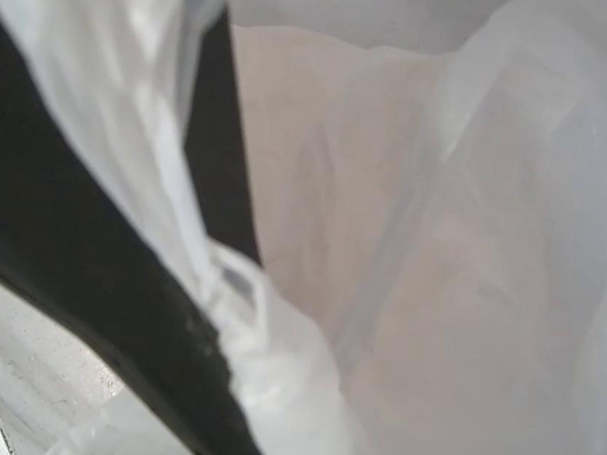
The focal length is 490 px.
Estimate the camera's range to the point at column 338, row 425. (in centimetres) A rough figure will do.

Its depth is about 7 centimetres.

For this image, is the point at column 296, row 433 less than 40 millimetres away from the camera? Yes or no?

no

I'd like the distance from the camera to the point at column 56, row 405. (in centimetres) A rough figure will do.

Its depth is about 32 centimetres.

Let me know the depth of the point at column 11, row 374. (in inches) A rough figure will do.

13 inches or so.

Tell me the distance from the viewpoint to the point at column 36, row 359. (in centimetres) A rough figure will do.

Close to 32 centimetres.

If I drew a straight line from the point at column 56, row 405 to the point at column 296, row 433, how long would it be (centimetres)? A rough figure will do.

About 33 centimetres, straight-line.

